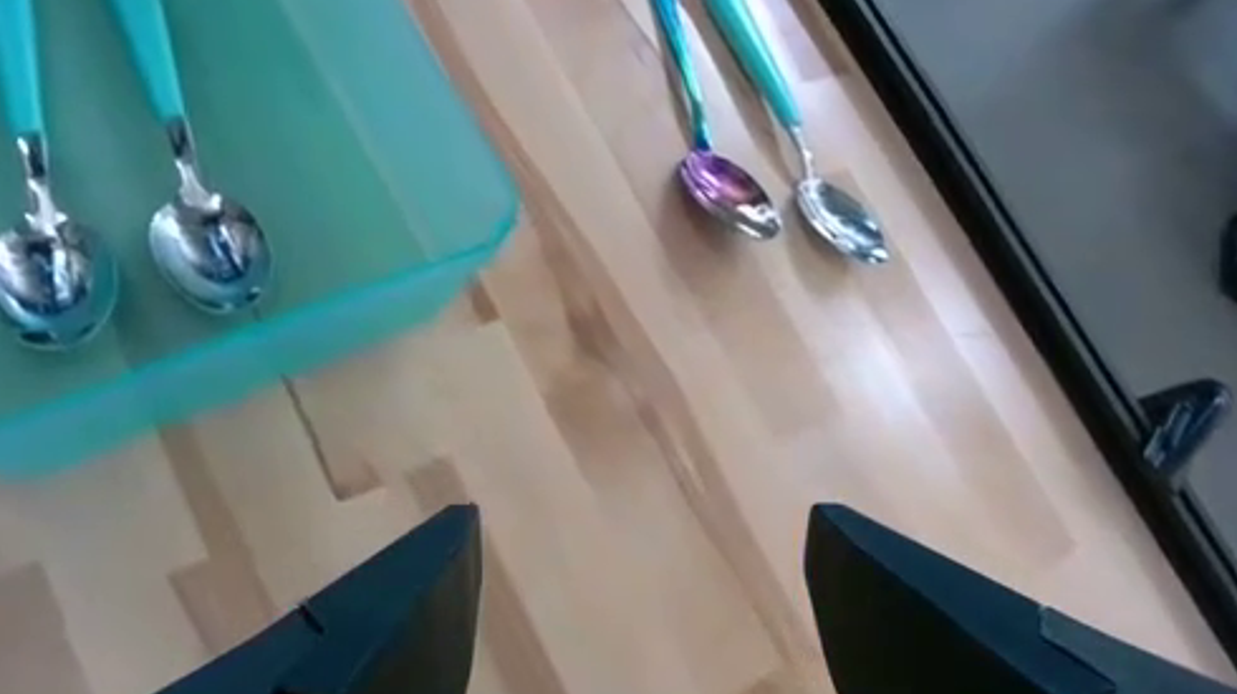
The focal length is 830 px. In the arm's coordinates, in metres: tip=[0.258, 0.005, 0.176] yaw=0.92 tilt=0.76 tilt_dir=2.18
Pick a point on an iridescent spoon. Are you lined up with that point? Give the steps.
Iridescent spoon: at (718, 182)
Going straight down, the gripper lands at: (459, 654)
Offset right in the picture ≈ 0.104 m
Offset up in the picture ≈ 0.209 m
Picture right, in the arm's axes = (cos(yaw), sin(yaw)) = (cos(0.92), sin(0.92)) = (0.606, 0.796)
Picture up, in the arm's axes = (-sin(yaw), cos(yaw)) = (-0.796, 0.606)
Move = offset right × picture right + offset up × picture up = 0.104 × (0.606, 0.796) + 0.209 × (-0.796, 0.606) = (-0.103, 0.209) m
Goal = tip + move = (0.258, 0.005) + (-0.103, 0.209) = (0.155, 0.214) m
Length of the move = √((-0.103)² + 0.209²) = 0.233 m
Lined up (within 0.02 m)? 0.233 ≥ 0.02, so no
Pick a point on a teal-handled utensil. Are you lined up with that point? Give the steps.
Teal-handled utensil: at (839, 220)
Going straight down, the gripper lands at: (459, 654)
Offset right in the picture ≈ 0.171 m
Offset up in the picture ≈ 0.205 m
Picture right, in the arm's axes = (cos(yaw), sin(yaw)) = (cos(0.92), sin(0.92)) = (0.606, 0.796)
Picture up, in the arm's axes = (-sin(yaw), cos(yaw)) = (-0.796, 0.606)
Move = offset right × picture right + offset up × picture up = 0.171 × (0.606, 0.796) + 0.205 × (-0.796, 0.606) = (-0.060, 0.260) m
Goal = tip + move = (0.258, 0.005) + (-0.060, 0.260) = (0.198, 0.265) m
Length of the move = √((-0.060)² + 0.260²) = 0.267 m
Lined up (within 0.02 m)? 0.267 ≥ 0.02, so no
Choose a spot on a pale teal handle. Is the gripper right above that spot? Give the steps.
Pale teal handle: at (751, 36)
Going straight down, the gripper lands at: (459, 654)
Offset right in the picture ≈ 0.133 m
Offset up in the picture ≈ 0.314 m
Picture right, in the arm's axes = (cos(yaw), sin(yaw)) = (cos(0.92), sin(0.92)) = (0.606, 0.796)
Picture up, in the arm's axes = (-sin(yaw), cos(yaw)) = (-0.796, 0.606)
Move = offset right × picture right + offset up × picture up = 0.133 × (0.606, 0.796) + 0.314 × (-0.796, 0.606) = (-0.169, 0.296) m
Goal = tip + move = (0.258, 0.005) + (-0.169, 0.296) = (0.089, 0.301) m
Length of the move = √((-0.169)² + 0.296²) = 0.341 m
Lined up (within 0.02 m)? 0.341 ≥ 0.02, so no
